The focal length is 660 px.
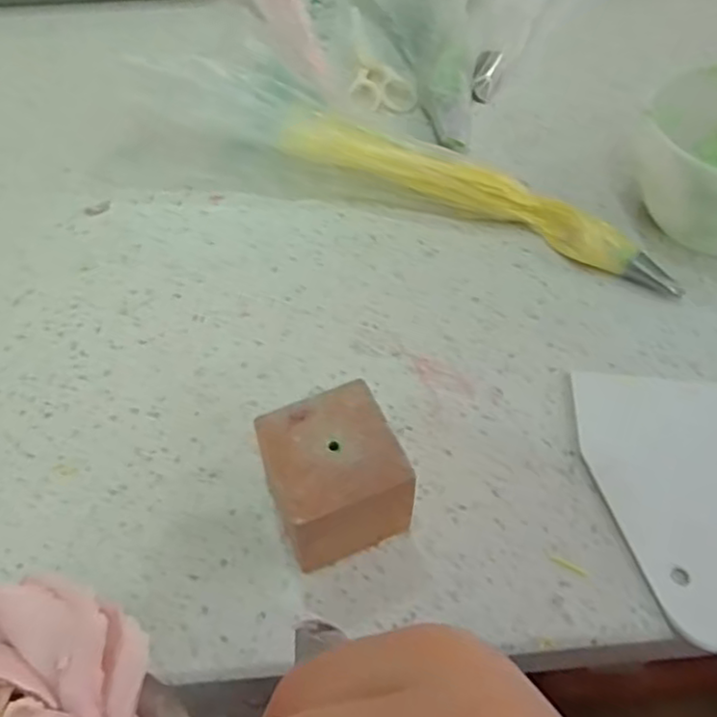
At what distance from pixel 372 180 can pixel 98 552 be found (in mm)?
261

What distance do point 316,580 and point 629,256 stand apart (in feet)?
0.803

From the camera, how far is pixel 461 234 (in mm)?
409

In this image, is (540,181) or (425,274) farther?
(540,181)

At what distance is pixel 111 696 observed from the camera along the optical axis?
0.410 feet

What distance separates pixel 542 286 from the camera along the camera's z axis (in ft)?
1.261

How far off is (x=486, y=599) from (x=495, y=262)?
0.642 ft

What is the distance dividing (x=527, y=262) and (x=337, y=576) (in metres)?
0.216

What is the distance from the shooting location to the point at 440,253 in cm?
40.0

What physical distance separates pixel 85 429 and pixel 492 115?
362 mm

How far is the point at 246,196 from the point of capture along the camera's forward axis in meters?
0.440

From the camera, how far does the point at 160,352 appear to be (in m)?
0.356

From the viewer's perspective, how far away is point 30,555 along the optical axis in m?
0.289

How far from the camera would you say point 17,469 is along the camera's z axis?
12.33 inches

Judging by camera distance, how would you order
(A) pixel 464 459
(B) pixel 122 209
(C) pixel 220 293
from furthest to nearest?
(B) pixel 122 209 > (C) pixel 220 293 > (A) pixel 464 459

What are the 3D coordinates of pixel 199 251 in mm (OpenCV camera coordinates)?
(-98, -66, 400)

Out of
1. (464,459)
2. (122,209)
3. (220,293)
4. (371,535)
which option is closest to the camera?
(371,535)

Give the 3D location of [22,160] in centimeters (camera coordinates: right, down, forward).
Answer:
(-24.4, -14.4, 46.4)

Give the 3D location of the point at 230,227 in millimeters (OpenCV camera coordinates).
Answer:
(-81, -83, 415)

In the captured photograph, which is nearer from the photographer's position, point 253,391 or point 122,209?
point 253,391

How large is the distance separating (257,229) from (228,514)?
189mm

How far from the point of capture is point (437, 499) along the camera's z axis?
30.6cm

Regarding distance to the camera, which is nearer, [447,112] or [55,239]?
[55,239]
